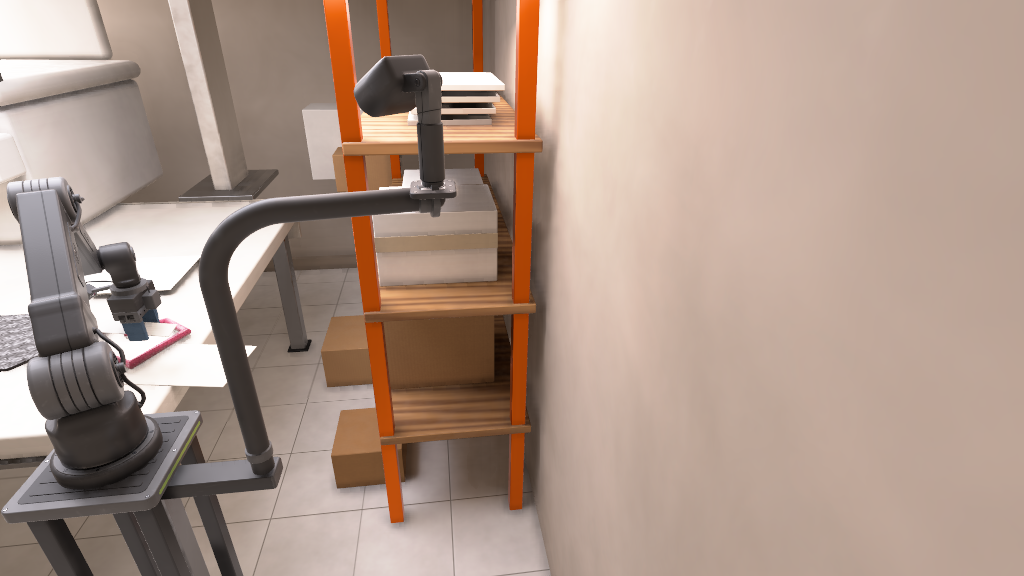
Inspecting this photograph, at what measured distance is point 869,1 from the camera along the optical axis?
345 millimetres

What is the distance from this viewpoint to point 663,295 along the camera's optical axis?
2.260 ft

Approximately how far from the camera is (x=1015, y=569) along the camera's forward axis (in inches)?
10.76

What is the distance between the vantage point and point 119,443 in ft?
2.45

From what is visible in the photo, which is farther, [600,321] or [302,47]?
[302,47]

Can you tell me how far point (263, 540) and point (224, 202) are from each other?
1.48 meters

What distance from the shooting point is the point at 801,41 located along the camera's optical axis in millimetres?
410

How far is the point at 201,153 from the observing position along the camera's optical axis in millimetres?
3152

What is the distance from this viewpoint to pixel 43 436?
1072mm

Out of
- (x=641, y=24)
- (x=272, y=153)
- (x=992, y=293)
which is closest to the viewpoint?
(x=992, y=293)

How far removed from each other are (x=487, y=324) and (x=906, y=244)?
143.7 cm

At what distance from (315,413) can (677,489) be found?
189.9 cm

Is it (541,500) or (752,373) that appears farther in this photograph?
(541,500)

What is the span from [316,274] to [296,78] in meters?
1.19

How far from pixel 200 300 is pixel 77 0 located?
1796 mm

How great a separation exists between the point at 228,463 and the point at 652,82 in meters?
0.83

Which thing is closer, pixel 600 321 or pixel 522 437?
pixel 600 321

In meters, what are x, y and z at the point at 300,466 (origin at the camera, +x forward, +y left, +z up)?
(1.975, 0.791, -0.667)

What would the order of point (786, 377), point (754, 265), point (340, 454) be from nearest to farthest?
point (786, 377), point (754, 265), point (340, 454)

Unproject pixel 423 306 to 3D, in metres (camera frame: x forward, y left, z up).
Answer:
(1.422, 0.238, -0.050)

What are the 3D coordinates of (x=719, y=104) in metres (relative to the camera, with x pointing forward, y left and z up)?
(0.531, -0.209, 0.185)

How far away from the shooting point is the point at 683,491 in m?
0.66

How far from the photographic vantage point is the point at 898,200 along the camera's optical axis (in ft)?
1.09
